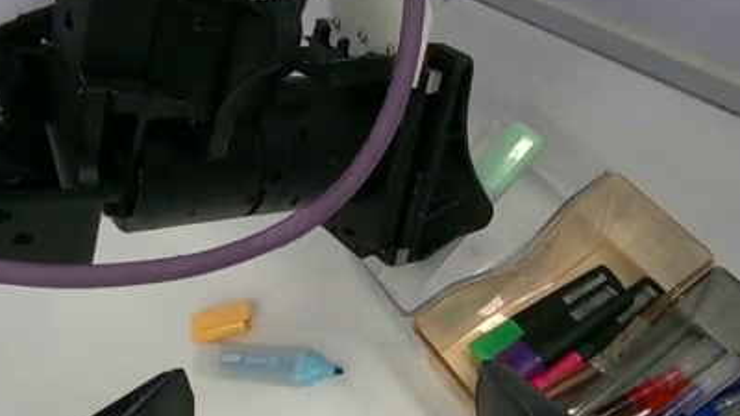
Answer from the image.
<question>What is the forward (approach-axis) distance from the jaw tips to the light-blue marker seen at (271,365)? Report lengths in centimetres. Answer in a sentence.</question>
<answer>Measured along the approach axis, the fingertips are short of the light-blue marker seen at (271,365) by 19.2 cm.</answer>
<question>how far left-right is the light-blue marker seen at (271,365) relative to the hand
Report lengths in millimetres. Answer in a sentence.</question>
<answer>The left/right displacement of the light-blue marker seen at (271,365) relative to the tool tip is 52 mm to the left.</answer>
